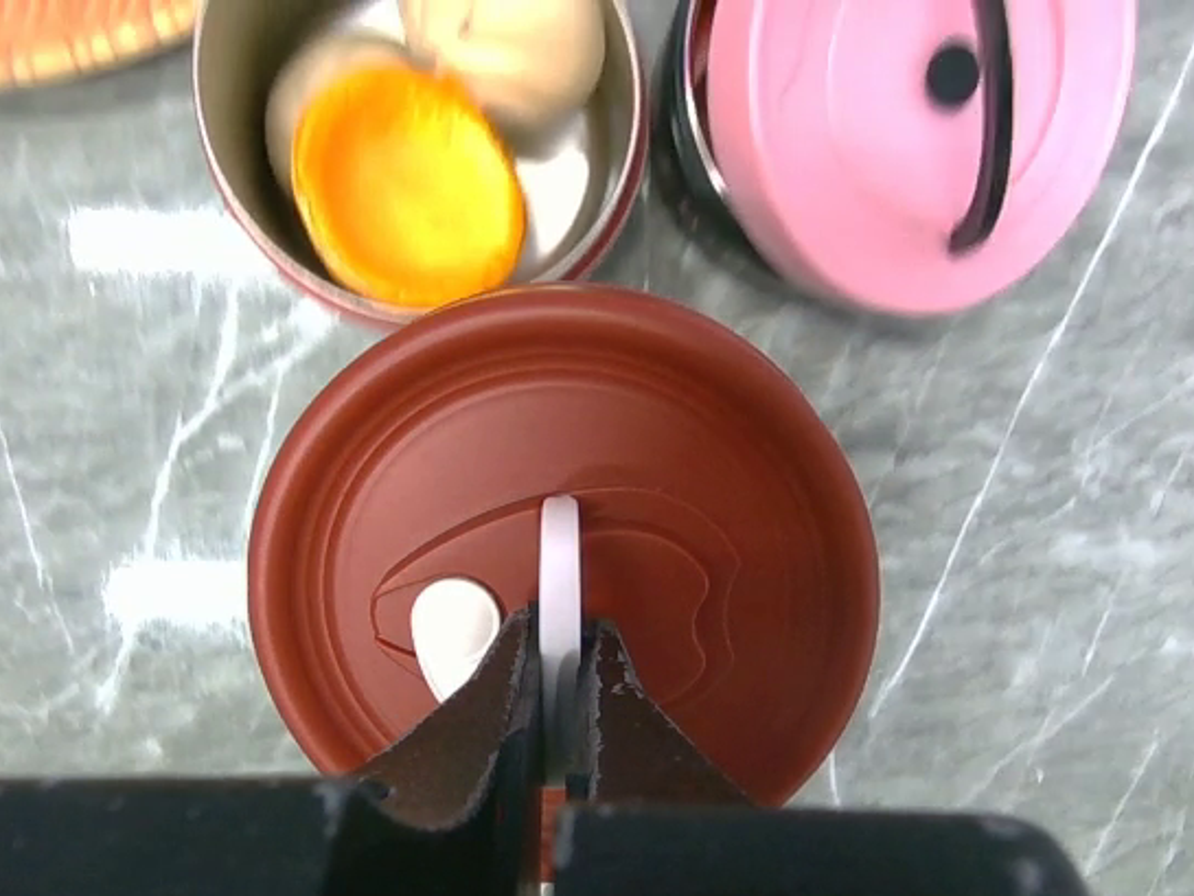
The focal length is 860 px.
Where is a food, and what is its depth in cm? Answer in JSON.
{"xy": [529, 55], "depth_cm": 21.4}
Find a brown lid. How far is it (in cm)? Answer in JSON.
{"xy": [728, 548], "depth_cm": 15.3}
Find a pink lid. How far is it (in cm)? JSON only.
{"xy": [855, 110], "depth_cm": 21.6}
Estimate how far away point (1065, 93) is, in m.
0.23
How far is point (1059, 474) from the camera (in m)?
0.34
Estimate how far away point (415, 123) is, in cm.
22.0
